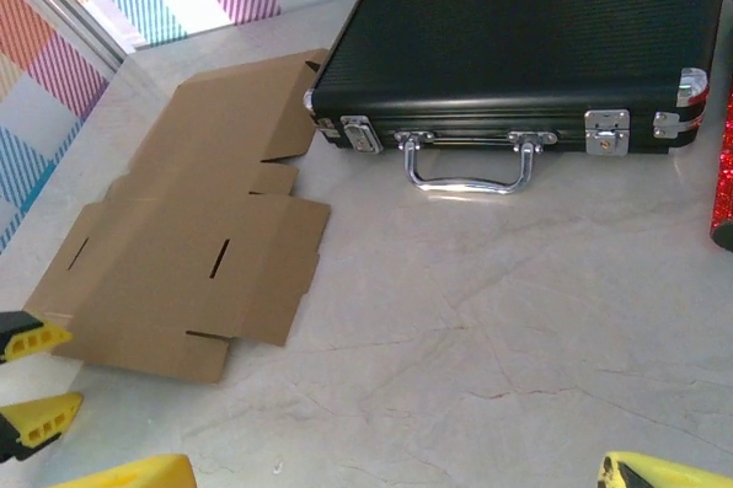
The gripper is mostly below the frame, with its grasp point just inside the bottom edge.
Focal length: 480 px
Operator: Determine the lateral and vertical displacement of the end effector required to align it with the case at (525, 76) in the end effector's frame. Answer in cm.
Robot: right: 9 centimeters; up: 6 centimeters
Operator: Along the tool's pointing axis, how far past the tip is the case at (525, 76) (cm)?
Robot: 29 centimeters
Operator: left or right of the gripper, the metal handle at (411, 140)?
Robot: right
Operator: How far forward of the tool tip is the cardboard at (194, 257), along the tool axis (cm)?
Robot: 34 centimeters
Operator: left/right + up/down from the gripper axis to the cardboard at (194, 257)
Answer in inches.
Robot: left: 7 inches; down: 3 inches
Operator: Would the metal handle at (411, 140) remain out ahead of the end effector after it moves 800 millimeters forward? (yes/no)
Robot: no
